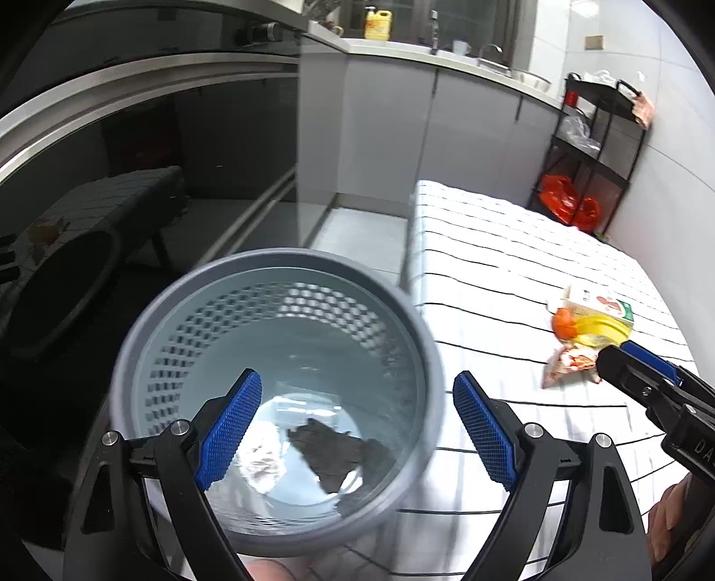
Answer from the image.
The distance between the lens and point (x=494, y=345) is 23.5cm.
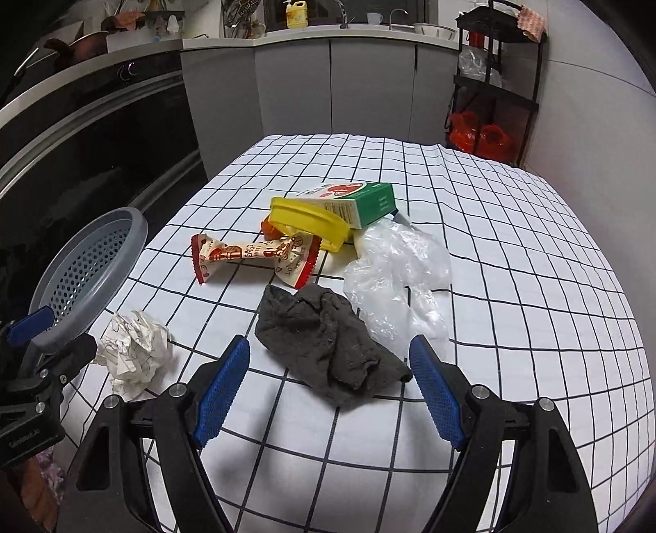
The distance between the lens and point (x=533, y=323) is 17.2cm.
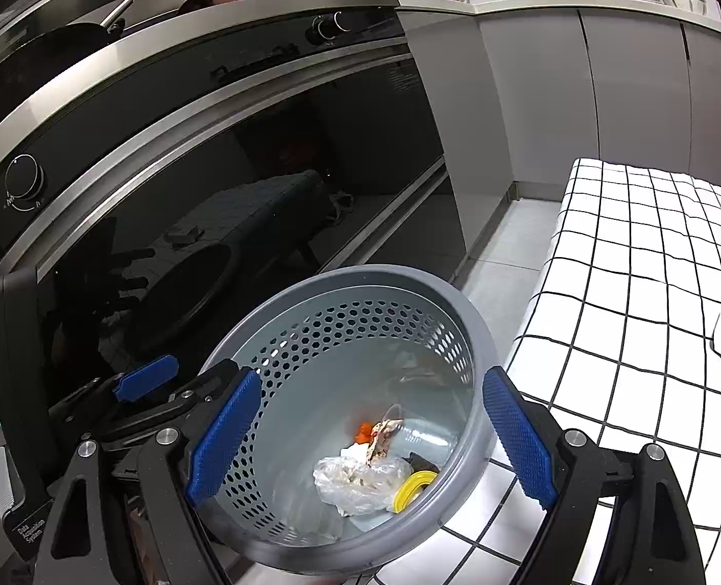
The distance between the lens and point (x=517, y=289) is 79.1cm.
